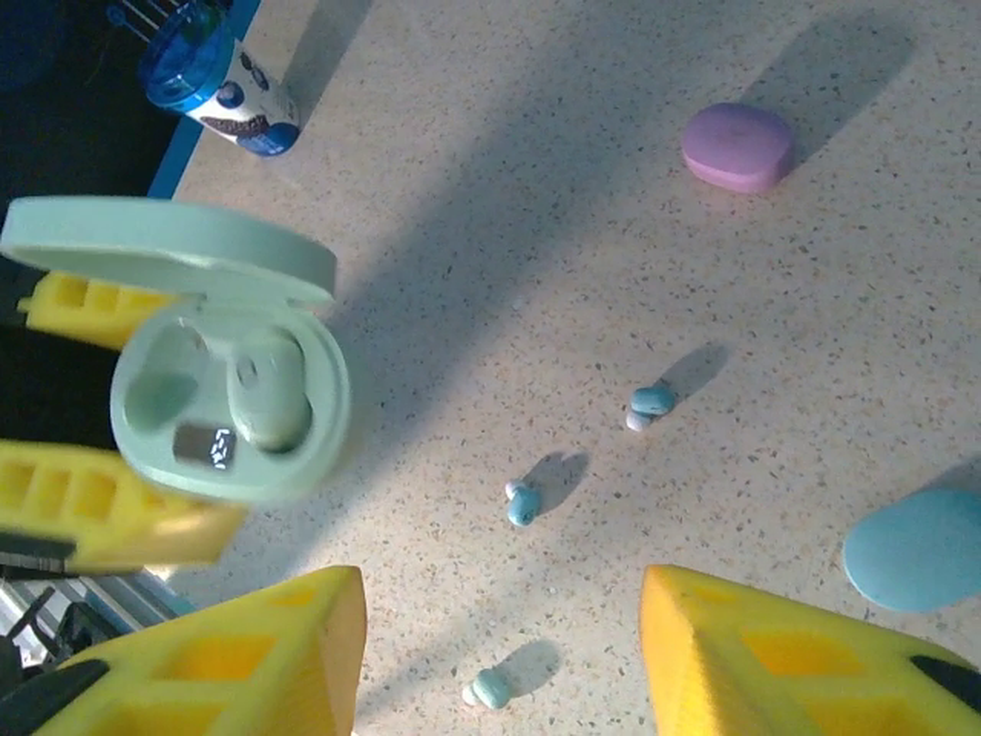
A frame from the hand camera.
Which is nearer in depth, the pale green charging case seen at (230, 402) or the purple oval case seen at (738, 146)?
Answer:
The pale green charging case
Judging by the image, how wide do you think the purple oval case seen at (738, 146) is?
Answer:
59 mm
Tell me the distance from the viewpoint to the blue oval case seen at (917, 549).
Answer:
235 mm
